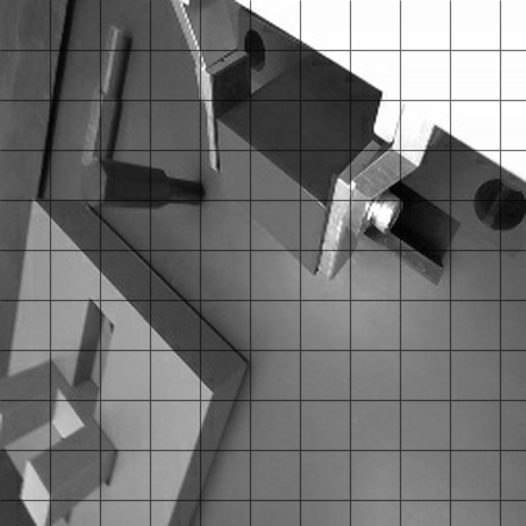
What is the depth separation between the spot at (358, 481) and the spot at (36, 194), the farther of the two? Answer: 146 mm farther.
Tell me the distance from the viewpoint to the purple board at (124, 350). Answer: Somewhere near 260 mm.
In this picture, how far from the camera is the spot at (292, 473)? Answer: I'd say 257 mm.
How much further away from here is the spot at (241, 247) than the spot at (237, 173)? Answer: Roughly 114 mm.
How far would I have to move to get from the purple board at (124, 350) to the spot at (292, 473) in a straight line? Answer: Around 155 mm, point to point.
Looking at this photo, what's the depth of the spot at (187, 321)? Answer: The spot at (187, 321) sits about 270 mm away.
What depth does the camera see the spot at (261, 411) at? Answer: Somewhere near 266 mm.
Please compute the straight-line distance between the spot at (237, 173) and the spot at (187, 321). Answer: I'd say 146 mm.
